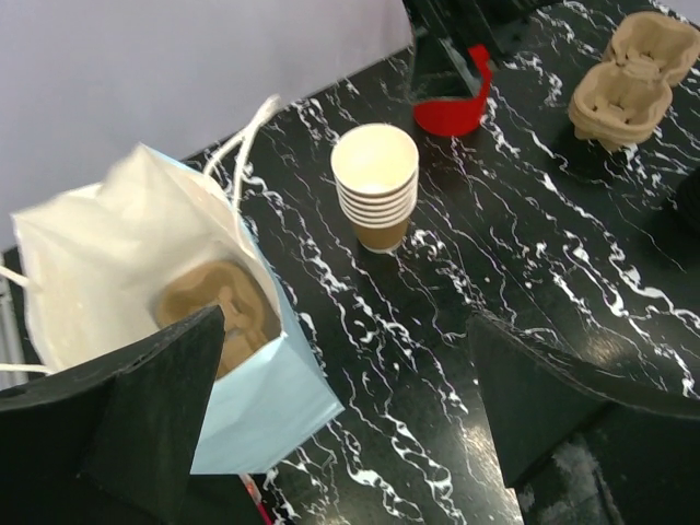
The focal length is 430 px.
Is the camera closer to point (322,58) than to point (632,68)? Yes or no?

no

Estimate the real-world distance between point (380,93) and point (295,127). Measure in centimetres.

14.6 centimetres

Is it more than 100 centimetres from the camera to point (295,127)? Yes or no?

no

